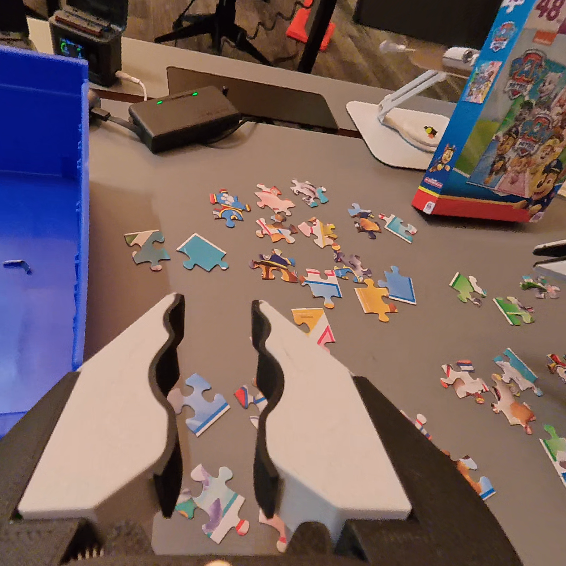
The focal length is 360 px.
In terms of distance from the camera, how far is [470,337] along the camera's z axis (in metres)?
0.41

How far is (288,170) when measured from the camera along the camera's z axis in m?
0.50

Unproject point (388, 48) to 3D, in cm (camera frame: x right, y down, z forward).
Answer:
(10.5, -24.7, 46.6)

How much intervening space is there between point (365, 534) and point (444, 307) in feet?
1.32

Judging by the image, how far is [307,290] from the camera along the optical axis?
373 mm

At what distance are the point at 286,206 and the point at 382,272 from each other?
13.4 cm

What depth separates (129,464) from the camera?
0.06 m

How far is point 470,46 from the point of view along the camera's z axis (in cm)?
48.9

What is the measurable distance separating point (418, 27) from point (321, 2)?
71.56 inches

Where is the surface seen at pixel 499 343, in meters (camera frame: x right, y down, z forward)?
(0.222, 0.071, 0.420)

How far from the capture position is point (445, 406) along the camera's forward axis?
0.34 metres

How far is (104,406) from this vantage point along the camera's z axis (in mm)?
75

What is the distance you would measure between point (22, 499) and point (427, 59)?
1.808 ft

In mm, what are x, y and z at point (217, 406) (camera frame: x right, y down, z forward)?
(-52, 96, 261)

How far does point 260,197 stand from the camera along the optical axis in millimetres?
443

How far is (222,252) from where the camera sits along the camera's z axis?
0.36m
